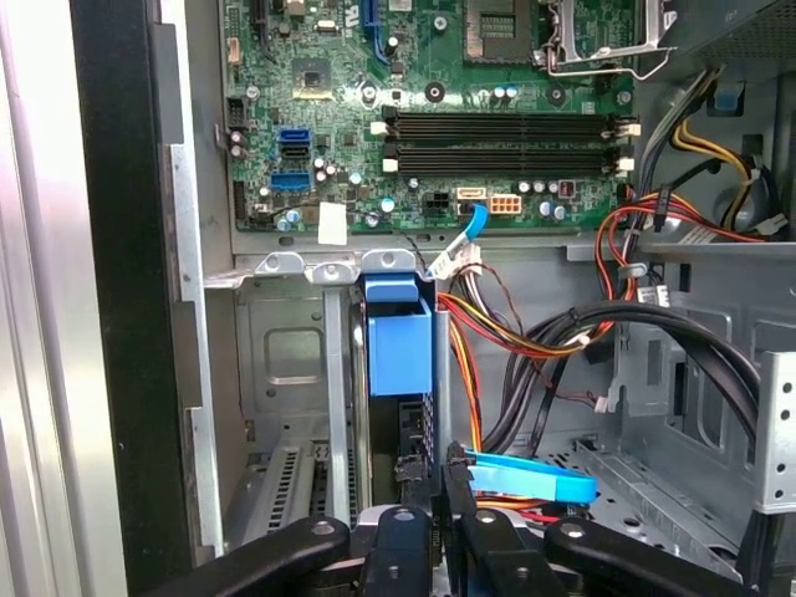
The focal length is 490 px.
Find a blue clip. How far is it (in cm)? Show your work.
Location: (510, 475)
Opposite edges: (529, 498), (534, 461)
Span in pixels = √((534 - 529)² + (498 - 461)²) = 37 px
Real span ≈ 1.4 cm
Distance = focal length · real span / span in pixels = 490 · 1.4 / 37 = 18.5 cm
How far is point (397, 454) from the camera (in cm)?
17.3
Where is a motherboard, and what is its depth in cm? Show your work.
Location: (411, 112)
Opposite edges: (226, 116), (631, 116)
Span in pixels = 631 - 226 = 405 px
Real span ≈ 24.0 cm
Distance = focal length · real span / span in pixels = 490 · 24.0 / 405 = 29.0 cm
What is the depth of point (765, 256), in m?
0.216
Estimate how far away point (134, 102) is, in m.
0.131
